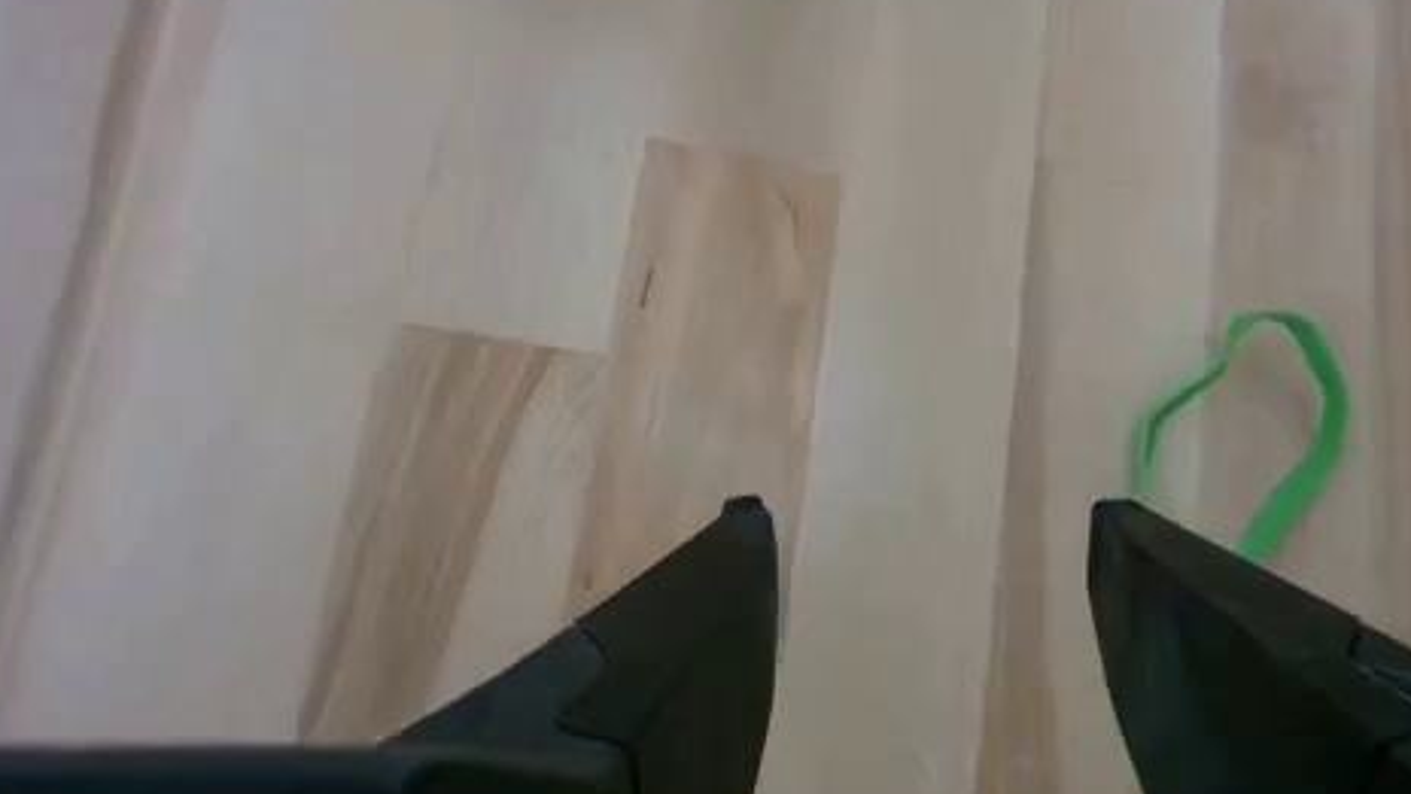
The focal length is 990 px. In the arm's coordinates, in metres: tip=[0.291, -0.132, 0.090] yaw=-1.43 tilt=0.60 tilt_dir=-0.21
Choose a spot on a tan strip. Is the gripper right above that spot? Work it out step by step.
Tan strip: pixel (728, 272)
Spot straight below the gripper: (792, 557)
Offset right in the image ≈ -0.015 m
Offset up in the image ≈ 0.060 m
Image right, in the arm's axes = (cos(yaw), sin(yaw)) = (cos(-1.43), sin(-1.43)) = (0.140, -0.990)
Image up, in the arm's axes = (-sin(yaw), cos(yaw)) = (0.990, 0.140)
Move = offset right × image right + offset up × image up = -0.015 × (0.140, -0.990) + 0.060 × (0.990, 0.140) = (0.057, 0.023) m
Target = tip + move = (0.291, -0.132) + (0.057, 0.023) = (0.348, -0.109) m
Length of the move = √(0.057² + 0.023²) = 0.061 m
Lined up (within 0.02 m)? 0.061 ≥ 0.02, so no
